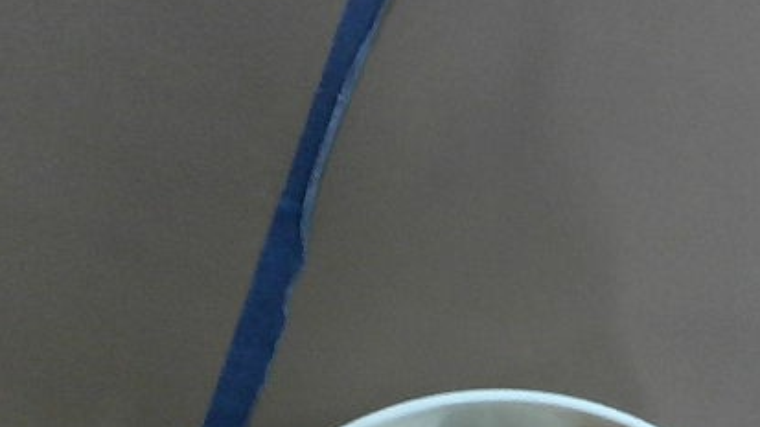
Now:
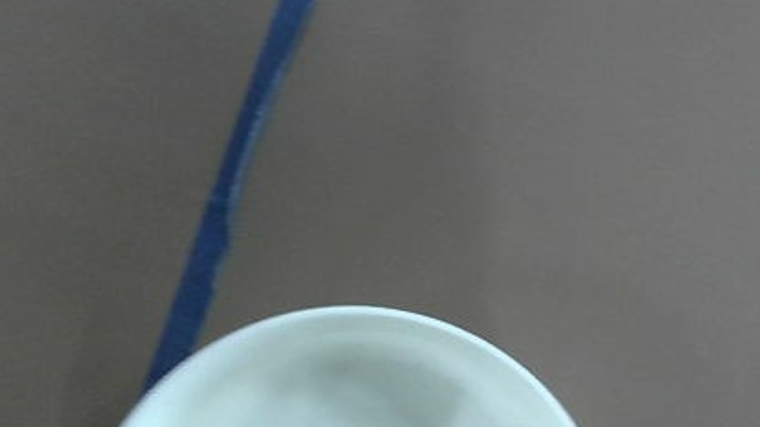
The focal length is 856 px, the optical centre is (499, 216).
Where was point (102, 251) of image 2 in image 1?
[146, 267]
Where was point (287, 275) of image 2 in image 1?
[375, 297]
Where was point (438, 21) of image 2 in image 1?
out of view
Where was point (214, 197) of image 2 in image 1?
[284, 201]
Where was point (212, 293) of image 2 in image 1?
[283, 319]
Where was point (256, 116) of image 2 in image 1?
[336, 101]
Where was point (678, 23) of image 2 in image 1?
out of view
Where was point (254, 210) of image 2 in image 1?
[334, 218]
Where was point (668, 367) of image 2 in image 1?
out of view
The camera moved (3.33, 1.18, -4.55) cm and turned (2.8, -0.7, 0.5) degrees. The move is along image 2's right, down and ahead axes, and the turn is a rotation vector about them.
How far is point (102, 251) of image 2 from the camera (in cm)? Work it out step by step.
In image 1: (146, 267)
Lens distortion: small
With the camera's turn undone = (146, 267) rotated by (-2.8, 0.7, -0.5) degrees = (157, 312)
Parallax in y = 312 - 251 = 61 px
Pixels from centre = 312 - 216 = 96 px
Depth = (focal length × move down - pixels from centre × move ahead) / parallax = (856 × 1.18 - 96 × (-4.55)) / 61 = (1010.08 - (-436.8)) / 61 = 1446.88 / 61 = 23.7 cm
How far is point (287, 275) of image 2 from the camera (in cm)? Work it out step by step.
In image 1: (375, 297)
Lens distortion: small
With the camera's turn undone = (375, 297) rotated by (-2.8, 0.7, -0.5) degrees = (386, 340)
Parallax in x = 386 - 287 = 99 px
Pixels from centre = 386 - 499 = -113 px
Depth = (focal length × move right - pixels from centre × move ahead) / parallax = (856 × 3.33 - (-113) × (-4.55)) / 99 = (2850.48 - 514.15) / 99 = 2336.33 / 99 = 23.6 cm
